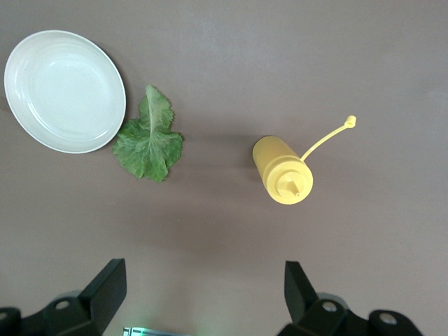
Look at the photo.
Of the lettuce leaf at (x=147, y=148) and the yellow squeeze bottle at (x=285, y=174), the more remote from the camera is the lettuce leaf.
The lettuce leaf at (x=147, y=148) has a width of 113 millimetres.
